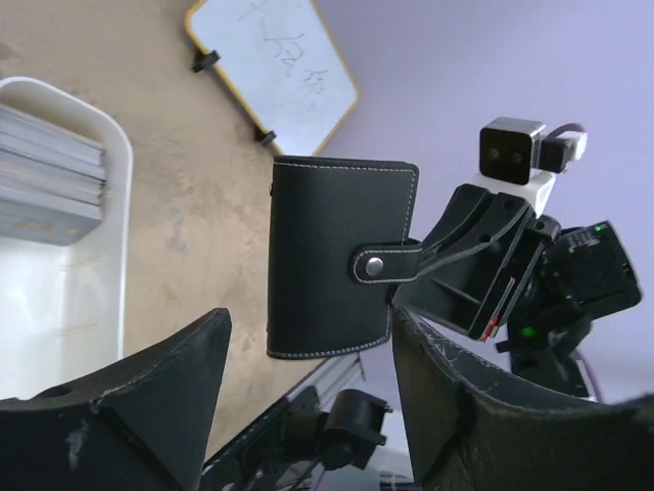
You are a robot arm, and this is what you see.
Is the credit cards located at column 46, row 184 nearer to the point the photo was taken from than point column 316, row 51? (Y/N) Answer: Y
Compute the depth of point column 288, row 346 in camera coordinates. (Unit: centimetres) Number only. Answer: 20.8
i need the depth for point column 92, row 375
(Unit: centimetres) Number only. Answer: 8.4
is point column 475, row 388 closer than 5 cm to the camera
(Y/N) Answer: N
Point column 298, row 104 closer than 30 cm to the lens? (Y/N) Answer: N
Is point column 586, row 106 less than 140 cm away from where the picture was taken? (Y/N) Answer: Y
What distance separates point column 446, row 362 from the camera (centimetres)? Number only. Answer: 9.1
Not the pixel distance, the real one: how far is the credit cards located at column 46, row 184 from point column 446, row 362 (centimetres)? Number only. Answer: 32.2
